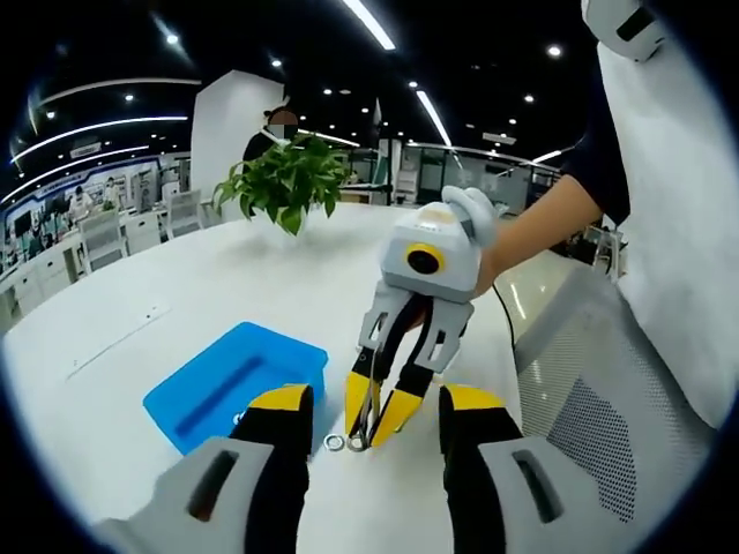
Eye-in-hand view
Which one is closer up, the point at (475, 148) or the point at (513, 403)? Answer in a sentence.
When the point at (475, 148) and the point at (513, 403) are compared by distance to the camera, the closer is the point at (513, 403).
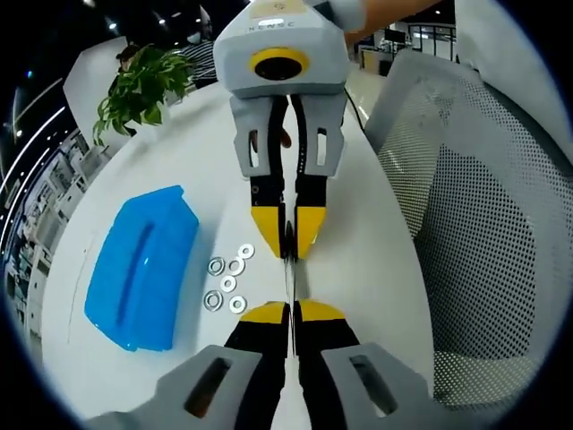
Which one is closer up, the point at (360, 141) or the point at (341, 251)? Answer in a sentence.
When the point at (360, 141) and the point at (341, 251) are compared by distance to the camera, the closer is the point at (341, 251).
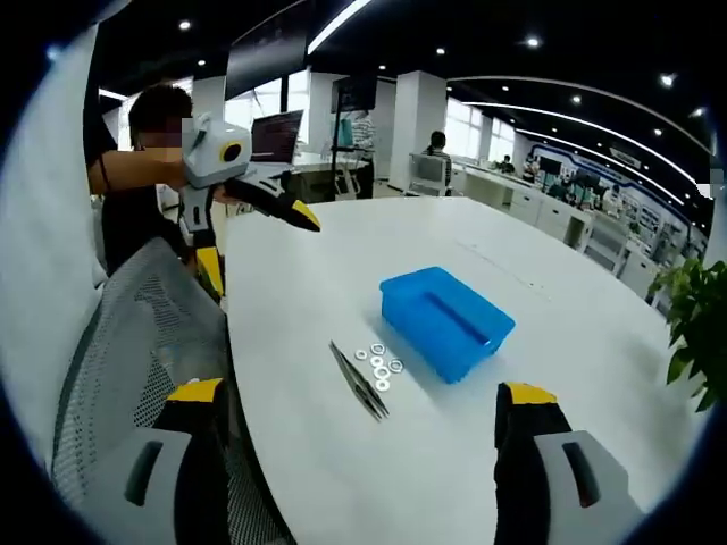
Which one is closer up, the point at (316, 117) or the point at (286, 458)? Answer in a sentence.
When the point at (316, 117) and the point at (286, 458) are compared by distance to the camera, the closer is the point at (286, 458).
